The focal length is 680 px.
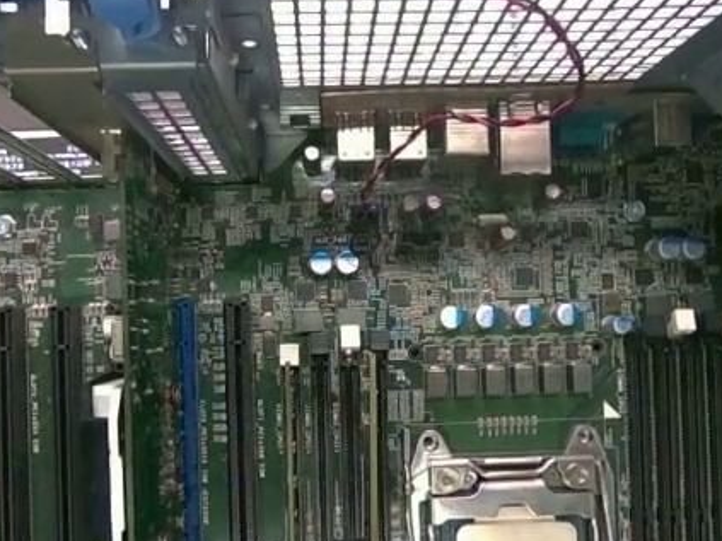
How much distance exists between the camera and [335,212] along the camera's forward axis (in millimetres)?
246

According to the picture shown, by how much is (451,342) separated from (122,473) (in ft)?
0.407

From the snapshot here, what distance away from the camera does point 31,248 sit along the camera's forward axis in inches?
9.40

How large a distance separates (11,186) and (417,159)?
14.5cm

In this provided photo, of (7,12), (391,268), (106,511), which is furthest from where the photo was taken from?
(391,268)

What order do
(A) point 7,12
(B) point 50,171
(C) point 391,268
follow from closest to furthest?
(A) point 7,12 < (B) point 50,171 < (C) point 391,268

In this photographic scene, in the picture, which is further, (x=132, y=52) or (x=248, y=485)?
(x=248, y=485)

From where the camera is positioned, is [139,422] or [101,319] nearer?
[139,422]

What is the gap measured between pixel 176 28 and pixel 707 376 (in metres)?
0.215

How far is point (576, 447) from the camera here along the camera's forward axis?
243 millimetres

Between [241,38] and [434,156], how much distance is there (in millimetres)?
87

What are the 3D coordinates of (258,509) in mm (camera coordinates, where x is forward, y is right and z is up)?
(235, -37, -85)

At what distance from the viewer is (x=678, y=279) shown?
0.252 m

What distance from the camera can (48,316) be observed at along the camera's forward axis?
236 millimetres

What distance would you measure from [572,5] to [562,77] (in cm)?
5.2

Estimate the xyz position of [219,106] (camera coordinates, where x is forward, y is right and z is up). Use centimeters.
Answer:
(16.7, -3.5, 4.0)

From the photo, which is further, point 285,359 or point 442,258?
point 442,258

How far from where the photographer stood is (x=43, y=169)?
0.717 feet

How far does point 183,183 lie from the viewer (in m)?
0.237

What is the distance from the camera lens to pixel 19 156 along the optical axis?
0.664ft

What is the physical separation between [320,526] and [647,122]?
0.589 feet

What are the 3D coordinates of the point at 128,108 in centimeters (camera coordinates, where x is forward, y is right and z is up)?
(15.7, -5.4, 3.7)

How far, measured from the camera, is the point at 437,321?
0.244m
